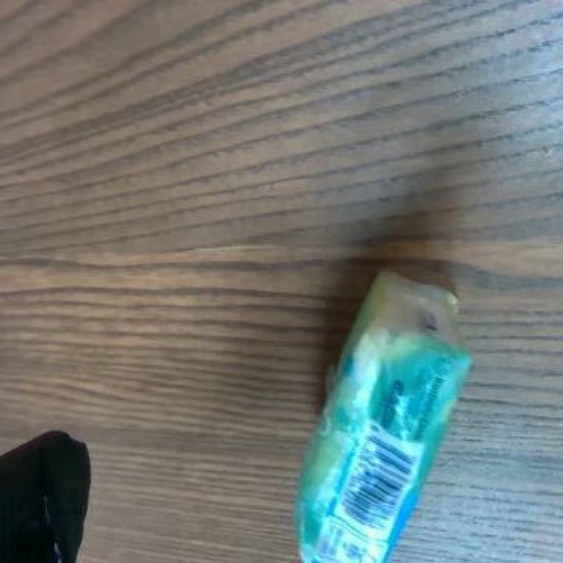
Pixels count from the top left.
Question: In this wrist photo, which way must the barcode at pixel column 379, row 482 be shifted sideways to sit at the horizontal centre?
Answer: left

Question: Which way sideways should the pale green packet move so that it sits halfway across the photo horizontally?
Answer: left

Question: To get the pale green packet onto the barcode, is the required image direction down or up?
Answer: down

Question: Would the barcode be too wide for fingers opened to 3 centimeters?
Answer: No.

